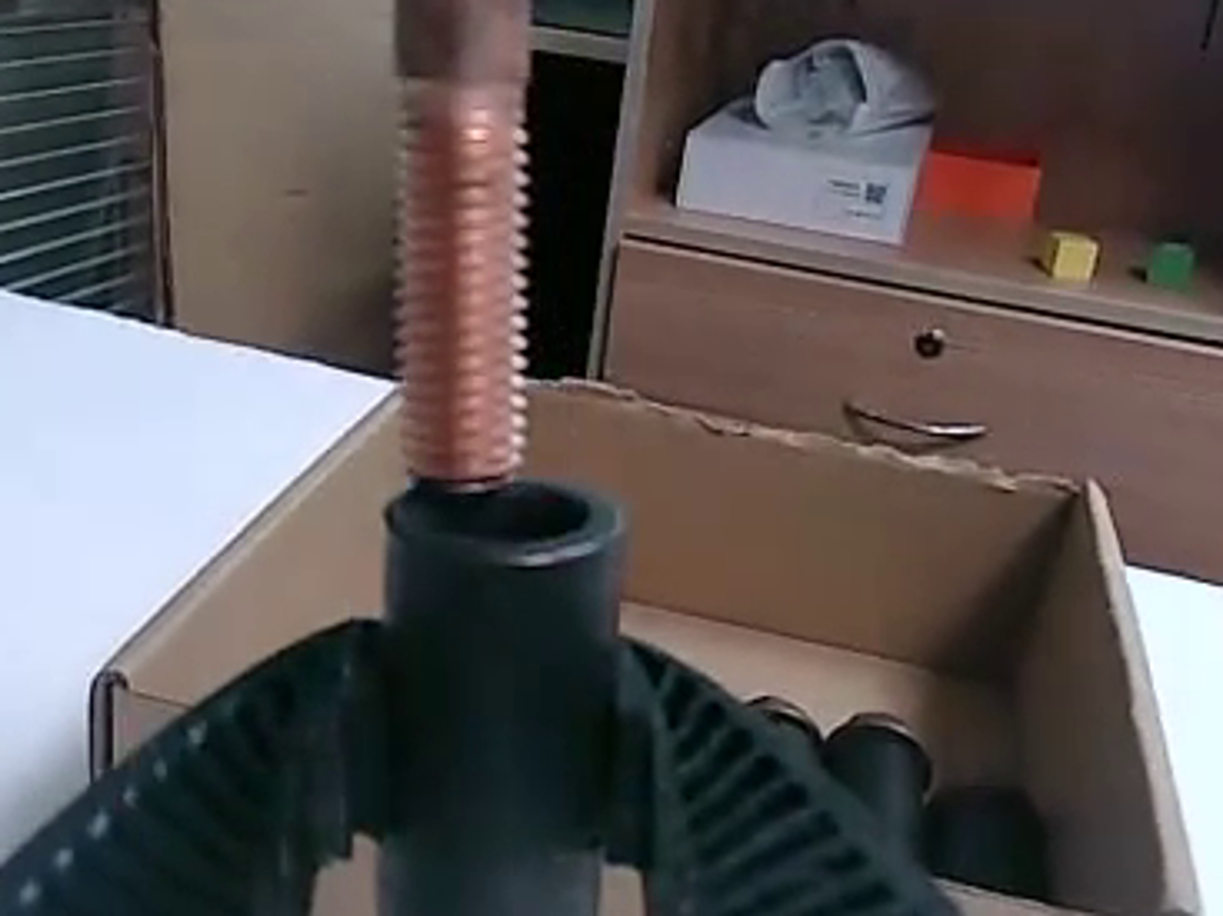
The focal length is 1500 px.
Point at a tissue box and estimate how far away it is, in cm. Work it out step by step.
Location: (814, 164)
Opposite edges: (684, 159), (916, 184)
Size in pixels = √((916 - 684)² + (184 - 159)²) = 233 px
Physical size ≈ 16.2 cm
Depth = focal length · physical size / size in pixels = 1500 · 16.2 / 233 = 104.3 cm
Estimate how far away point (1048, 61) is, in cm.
115.5
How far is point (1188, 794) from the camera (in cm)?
29.5
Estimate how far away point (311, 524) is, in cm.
27.7
